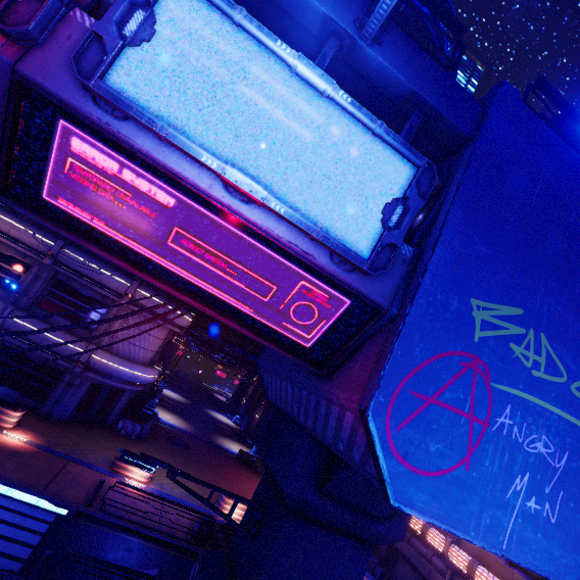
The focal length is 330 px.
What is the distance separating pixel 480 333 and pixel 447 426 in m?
1.27

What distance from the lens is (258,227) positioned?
3.79 metres

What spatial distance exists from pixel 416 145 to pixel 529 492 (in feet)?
17.4

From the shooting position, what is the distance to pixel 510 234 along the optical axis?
4603 mm

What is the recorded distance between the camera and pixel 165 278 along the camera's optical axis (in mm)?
4365

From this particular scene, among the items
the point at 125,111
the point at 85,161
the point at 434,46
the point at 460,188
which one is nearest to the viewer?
the point at 125,111

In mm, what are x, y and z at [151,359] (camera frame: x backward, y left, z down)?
(-24526, 10152, 5153)

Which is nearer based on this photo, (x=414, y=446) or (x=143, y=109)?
(x=143, y=109)

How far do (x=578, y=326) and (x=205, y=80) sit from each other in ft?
20.0

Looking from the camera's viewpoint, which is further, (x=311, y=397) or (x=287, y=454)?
(x=287, y=454)

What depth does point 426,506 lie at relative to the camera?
3.68 m

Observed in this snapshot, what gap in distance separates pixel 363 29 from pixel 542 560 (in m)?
7.22

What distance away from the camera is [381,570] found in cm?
2055

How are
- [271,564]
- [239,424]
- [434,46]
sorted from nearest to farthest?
[434,46], [271,564], [239,424]

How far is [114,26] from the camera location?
3110mm

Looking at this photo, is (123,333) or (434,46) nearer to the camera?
(434,46)

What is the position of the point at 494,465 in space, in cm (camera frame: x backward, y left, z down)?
(-405, -259, 221)

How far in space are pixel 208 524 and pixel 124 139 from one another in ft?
58.2

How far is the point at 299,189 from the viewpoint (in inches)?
143

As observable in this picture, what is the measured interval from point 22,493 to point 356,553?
13316 millimetres

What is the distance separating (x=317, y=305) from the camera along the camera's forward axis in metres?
4.34

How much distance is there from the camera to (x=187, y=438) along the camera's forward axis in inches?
1156

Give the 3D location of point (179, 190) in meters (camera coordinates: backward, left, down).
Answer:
(-3.72, 1.24, -1.12)
